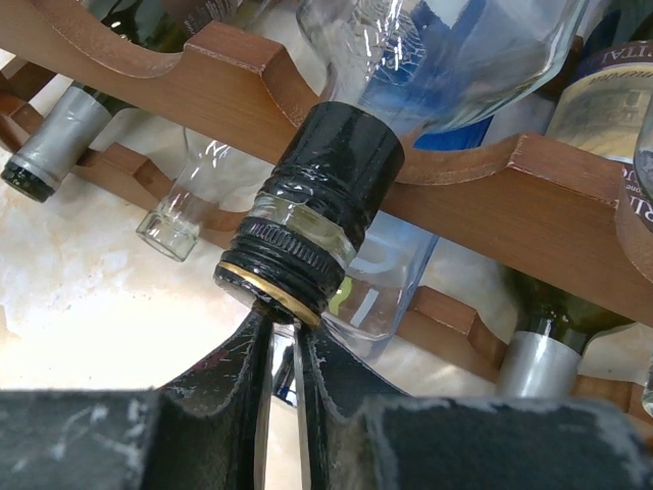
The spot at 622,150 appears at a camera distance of 20.0 cm.
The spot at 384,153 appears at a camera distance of 10.8 cm.
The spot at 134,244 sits 26.6 cm from the camera.
